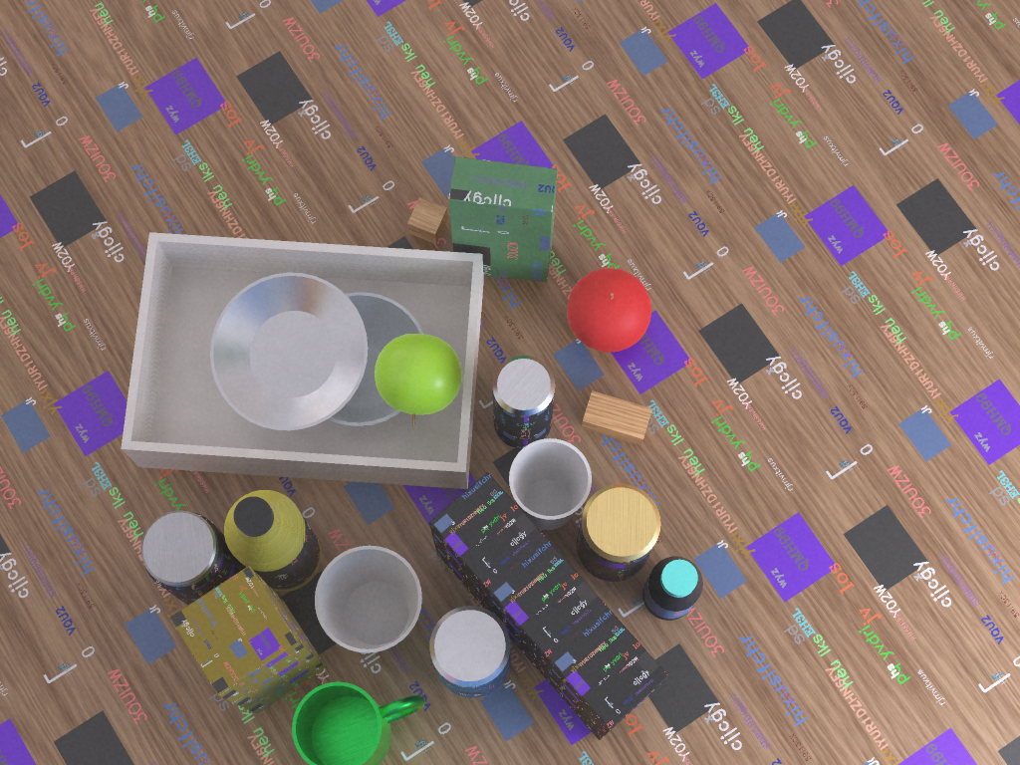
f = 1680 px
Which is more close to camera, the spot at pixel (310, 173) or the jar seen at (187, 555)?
the jar seen at (187, 555)
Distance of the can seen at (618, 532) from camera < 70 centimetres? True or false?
false
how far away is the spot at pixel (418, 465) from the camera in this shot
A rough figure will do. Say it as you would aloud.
one hundred forty-six centimetres
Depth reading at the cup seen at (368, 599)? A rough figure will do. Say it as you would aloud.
one hundred fifty centimetres
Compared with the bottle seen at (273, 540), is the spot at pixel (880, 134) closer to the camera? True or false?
false
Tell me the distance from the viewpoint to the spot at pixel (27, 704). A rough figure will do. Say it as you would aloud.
one hundred forty-eight centimetres
